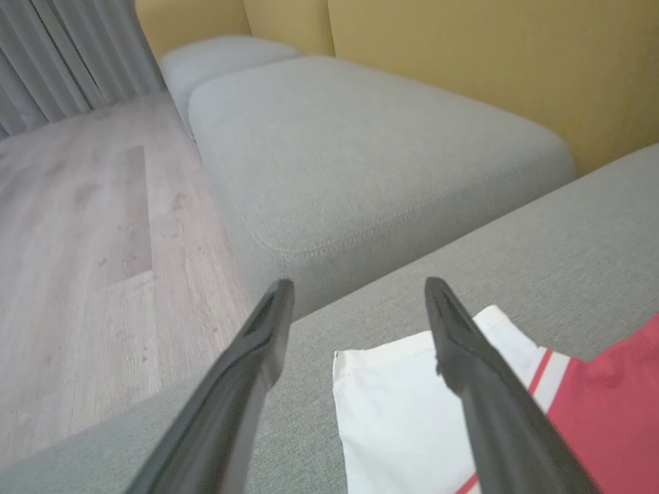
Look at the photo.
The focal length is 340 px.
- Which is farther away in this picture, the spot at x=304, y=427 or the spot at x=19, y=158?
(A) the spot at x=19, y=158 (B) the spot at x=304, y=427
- (A)
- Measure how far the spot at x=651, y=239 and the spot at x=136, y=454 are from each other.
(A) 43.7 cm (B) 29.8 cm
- (A)
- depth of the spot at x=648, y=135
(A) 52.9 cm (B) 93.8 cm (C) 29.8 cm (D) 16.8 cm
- (A)
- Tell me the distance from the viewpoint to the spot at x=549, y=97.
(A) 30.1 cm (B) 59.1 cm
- (B)
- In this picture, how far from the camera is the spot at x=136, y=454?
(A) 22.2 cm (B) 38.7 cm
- (A)
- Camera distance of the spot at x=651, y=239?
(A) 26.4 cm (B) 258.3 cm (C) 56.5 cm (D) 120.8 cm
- (A)
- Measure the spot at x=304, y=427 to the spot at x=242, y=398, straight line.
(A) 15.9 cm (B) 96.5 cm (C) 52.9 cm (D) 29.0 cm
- (A)
